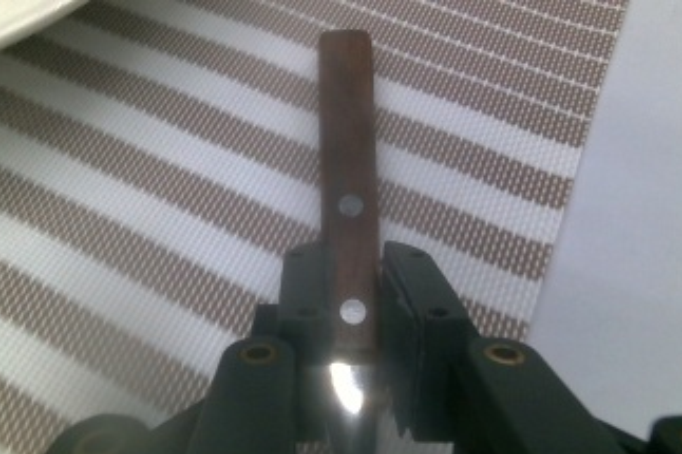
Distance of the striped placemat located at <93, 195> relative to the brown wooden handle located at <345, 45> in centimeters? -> 7.6
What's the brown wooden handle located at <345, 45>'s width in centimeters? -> 1.1
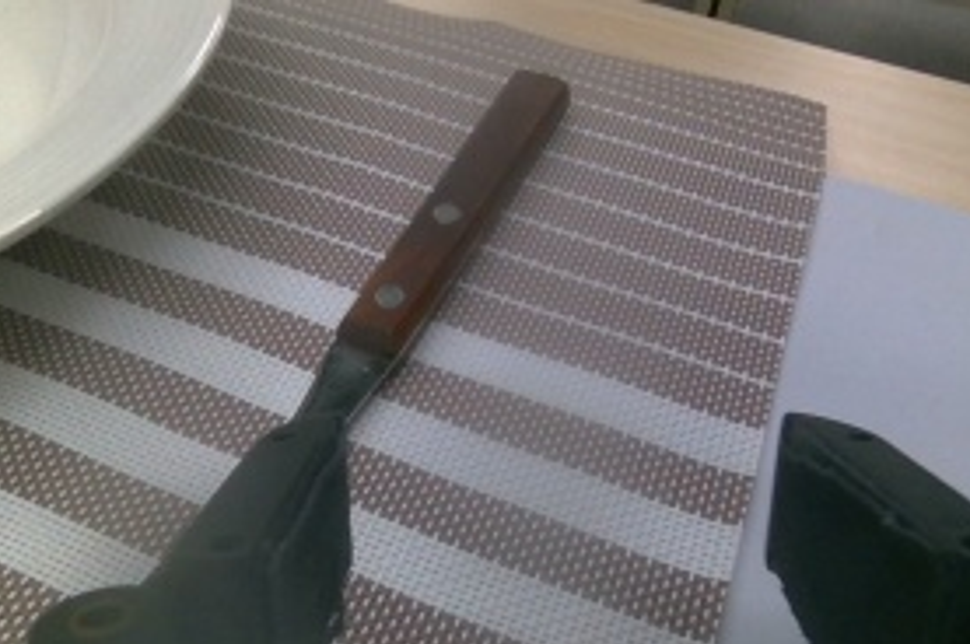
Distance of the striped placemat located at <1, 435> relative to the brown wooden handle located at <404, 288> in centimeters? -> 7.9
